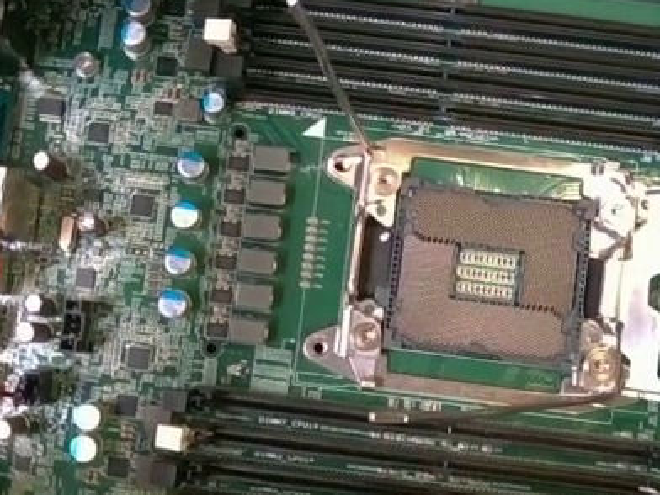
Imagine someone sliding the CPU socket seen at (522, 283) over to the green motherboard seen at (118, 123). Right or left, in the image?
Left
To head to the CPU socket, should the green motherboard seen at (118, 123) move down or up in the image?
Down
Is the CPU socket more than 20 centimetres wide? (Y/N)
N
